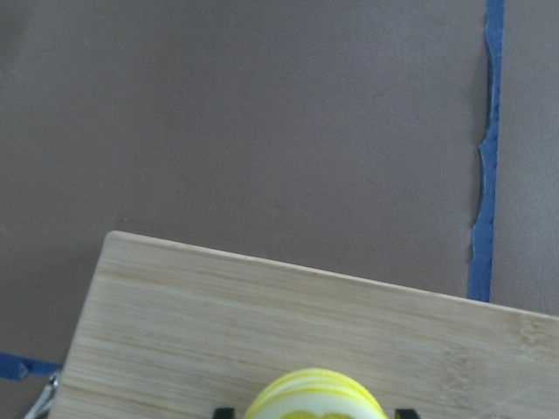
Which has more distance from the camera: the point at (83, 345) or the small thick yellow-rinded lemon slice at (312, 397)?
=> the point at (83, 345)
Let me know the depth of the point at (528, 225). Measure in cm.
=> 19.4 cm
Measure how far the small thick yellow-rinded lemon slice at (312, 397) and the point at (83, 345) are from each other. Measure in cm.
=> 9.7 cm
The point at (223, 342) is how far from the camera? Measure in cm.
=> 16.6 cm
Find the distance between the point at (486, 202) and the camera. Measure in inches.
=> 7.8 in
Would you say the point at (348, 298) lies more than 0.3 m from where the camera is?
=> no
